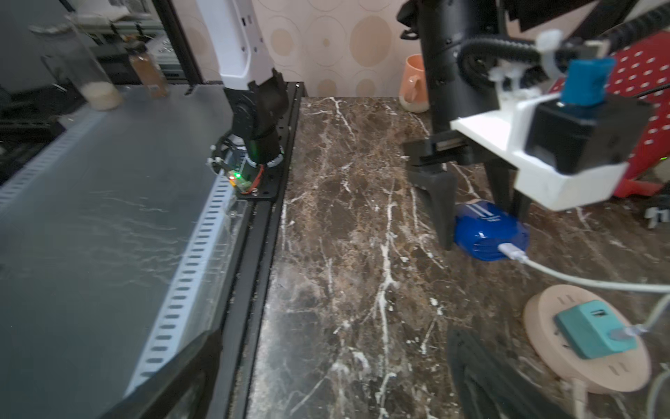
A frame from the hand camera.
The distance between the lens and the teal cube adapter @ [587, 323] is 0.223 m.
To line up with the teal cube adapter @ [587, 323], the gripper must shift right.
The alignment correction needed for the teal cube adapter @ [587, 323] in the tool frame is 0.241 m to the right and 0.104 m down.
